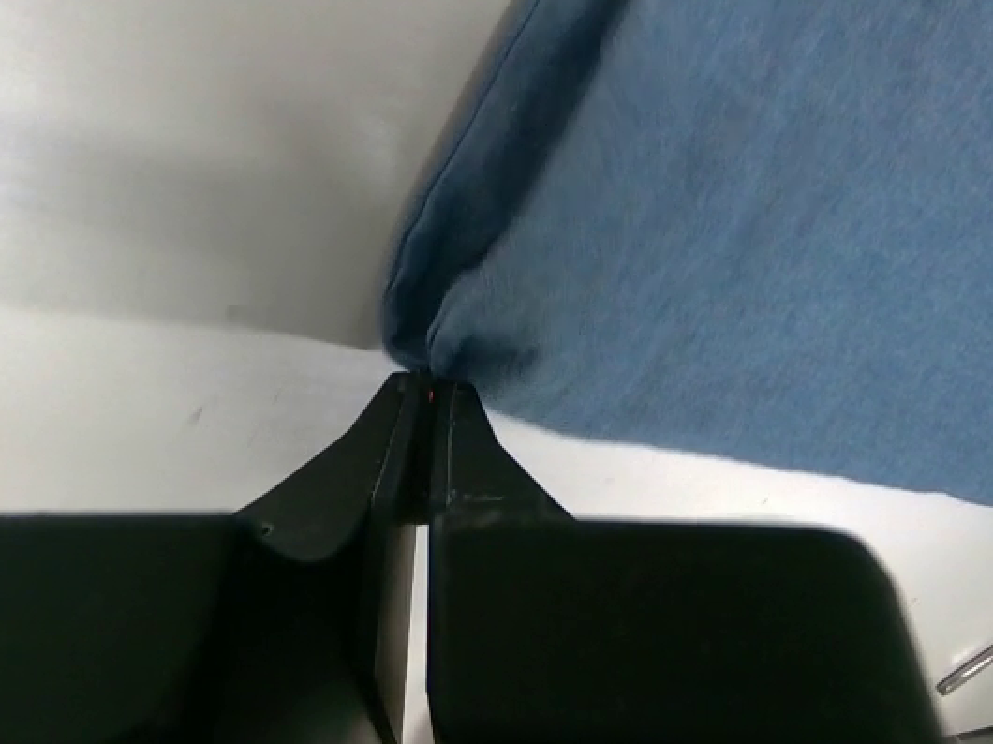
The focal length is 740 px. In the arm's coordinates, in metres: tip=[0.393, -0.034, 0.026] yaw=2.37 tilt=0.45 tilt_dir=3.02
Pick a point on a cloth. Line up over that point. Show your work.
Cloth: at (733, 216)
Where the gripper would land: (410, 362)
Gap right in the image ≈ 0.074 m
Gap up in the image ≈ 0.024 m
Image right, in the arm's axes = (cos(yaw), sin(yaw)) = (cos(2.37), sin(2.37)) = (-0.717, 0.697)
Image up, in the arm's axes = (-sin(yaw), cos(yaw)) = (-0.697, -0.717)
Move = gap right · image right + gap up · image up = 0.074 · (-0.717, 0.697) + 0.024 · (-0.697, -0.717) = (-0.070, 0.034) m
Goal = tip + move = (0.393, -0.034) + (-0.070, 0.034) = (0.323, 0.000) m
Length of the move = √((-0.070)² + 0.034²) = 0.078 m
Lined up before the move (within 0.02 m)? 0.078 ≥ 0.02, so no
